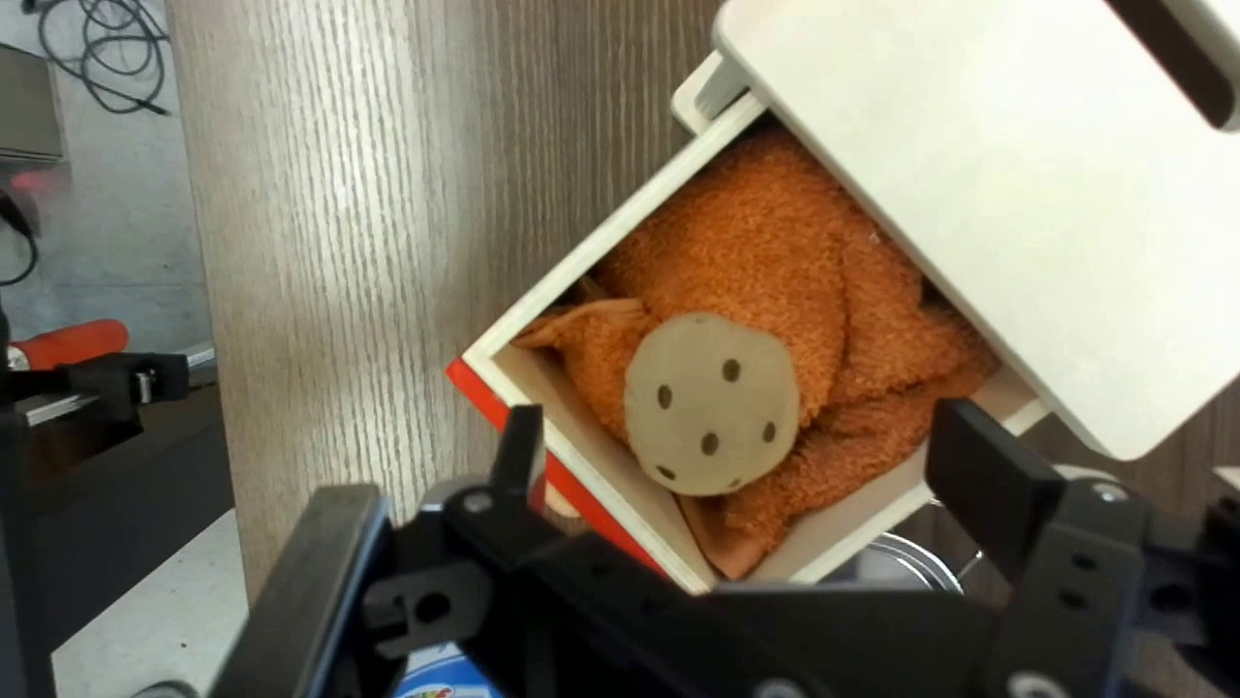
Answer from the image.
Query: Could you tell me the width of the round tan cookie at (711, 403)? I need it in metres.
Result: I'd estimate 0.051 metres.
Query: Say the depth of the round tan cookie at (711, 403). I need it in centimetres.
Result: It's about 20.0 centimetres away.
